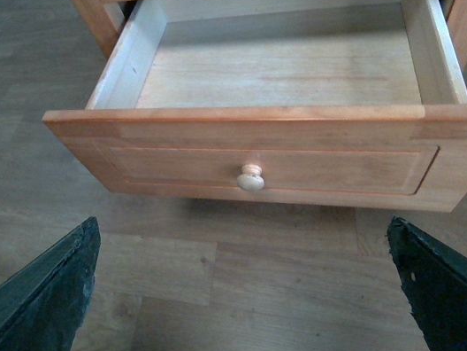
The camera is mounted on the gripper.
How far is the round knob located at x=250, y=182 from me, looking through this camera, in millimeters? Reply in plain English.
Maybe 321 millimetres.
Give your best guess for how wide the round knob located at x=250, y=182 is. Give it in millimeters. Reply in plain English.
Roughly 22 millimetres.
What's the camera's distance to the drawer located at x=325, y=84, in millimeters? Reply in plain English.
418 millimetres, roughly.
